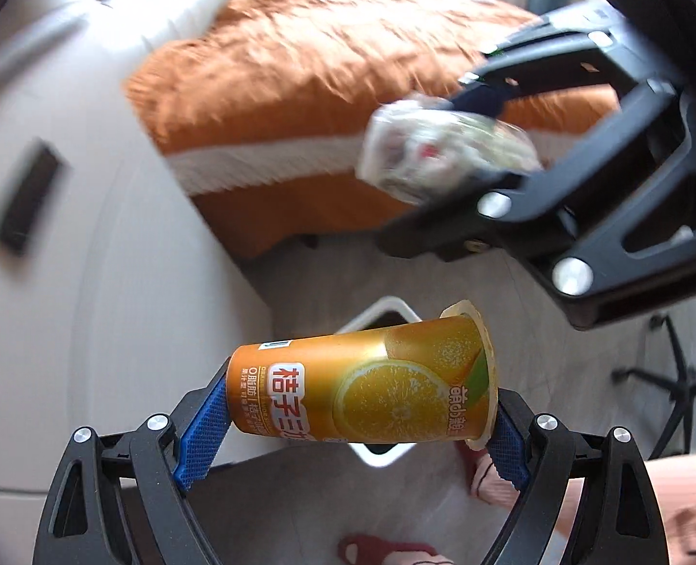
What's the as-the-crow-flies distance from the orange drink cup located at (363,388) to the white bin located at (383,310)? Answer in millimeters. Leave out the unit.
395

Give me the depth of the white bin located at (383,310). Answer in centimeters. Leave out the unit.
47.5

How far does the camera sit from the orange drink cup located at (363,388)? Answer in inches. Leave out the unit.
3.3

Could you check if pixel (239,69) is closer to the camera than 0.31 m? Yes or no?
No.

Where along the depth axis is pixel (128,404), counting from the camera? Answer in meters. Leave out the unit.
0.163

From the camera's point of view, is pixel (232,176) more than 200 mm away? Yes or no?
Yes.

